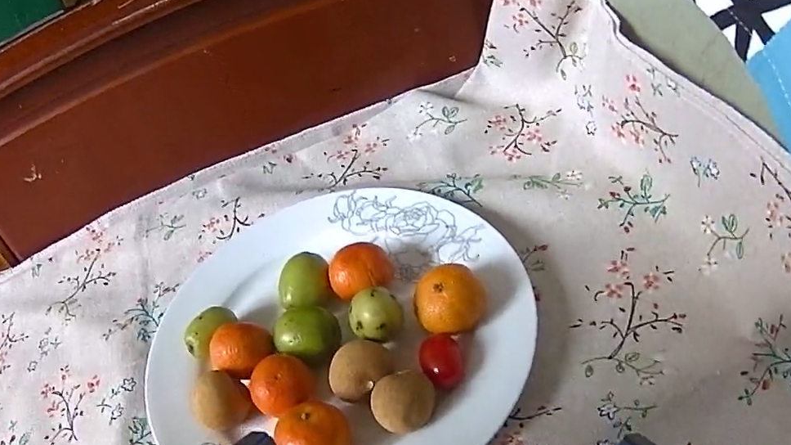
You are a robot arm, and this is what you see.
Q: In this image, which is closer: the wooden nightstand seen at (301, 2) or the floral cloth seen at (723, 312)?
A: Comparing the wooden nightstand seen at (301, 2) with the floral cloth seen at (723, 312), the nearer to the camera is the floral cloth.
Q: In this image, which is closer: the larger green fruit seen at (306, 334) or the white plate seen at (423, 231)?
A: Comparing the larger green fruit seen at (306, 334) with the white plate seen at (423, 231), the nearer to the camera is the larger green fruit.
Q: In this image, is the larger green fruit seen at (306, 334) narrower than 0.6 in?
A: nope
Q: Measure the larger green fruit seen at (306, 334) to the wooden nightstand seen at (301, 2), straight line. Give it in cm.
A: The actual distance between the larger green fruit seen at (306, 334) and the wooden nightstand seen at (301, 2) is close to 21.6 cm.
